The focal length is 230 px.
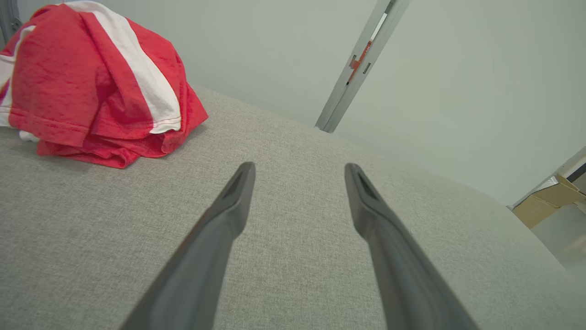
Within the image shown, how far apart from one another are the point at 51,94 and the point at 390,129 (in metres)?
0.839

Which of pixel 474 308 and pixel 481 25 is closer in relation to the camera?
pixel 474 308

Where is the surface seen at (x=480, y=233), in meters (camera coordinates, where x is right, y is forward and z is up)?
(0.332, 0.387, -0.138)

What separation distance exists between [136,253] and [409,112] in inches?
32.46

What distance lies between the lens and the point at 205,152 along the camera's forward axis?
0.914 feet

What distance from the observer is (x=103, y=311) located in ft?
0.457

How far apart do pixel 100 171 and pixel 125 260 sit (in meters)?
0.096

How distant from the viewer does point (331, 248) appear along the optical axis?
0.784 feet

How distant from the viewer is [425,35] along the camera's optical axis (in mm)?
631

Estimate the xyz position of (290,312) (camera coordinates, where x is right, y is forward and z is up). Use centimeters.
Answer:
(-0.3, 18.1, -12.9)

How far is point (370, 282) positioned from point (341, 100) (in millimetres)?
614

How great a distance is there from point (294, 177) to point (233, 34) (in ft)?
1.733

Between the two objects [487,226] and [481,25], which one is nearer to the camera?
[487,226]

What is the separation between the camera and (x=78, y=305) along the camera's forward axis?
0.447 ft

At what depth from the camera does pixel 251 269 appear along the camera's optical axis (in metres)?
0.194

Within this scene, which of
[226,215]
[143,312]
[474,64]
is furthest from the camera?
[474,64]

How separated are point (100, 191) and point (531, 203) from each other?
66.19 inches

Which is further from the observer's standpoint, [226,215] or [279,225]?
[279,225]

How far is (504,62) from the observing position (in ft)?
2.188

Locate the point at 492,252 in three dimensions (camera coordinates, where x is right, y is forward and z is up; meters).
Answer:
(0.330, 0.356, -0.160)

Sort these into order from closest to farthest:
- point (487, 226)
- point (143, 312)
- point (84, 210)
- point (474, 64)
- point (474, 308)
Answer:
1. point (143, 312)
2. point (84, 210)
3. point (474, 308)
4. point (487, 226)
5. point (474, 64)

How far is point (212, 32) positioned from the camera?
24.80 inches

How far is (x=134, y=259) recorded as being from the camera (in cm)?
16.7
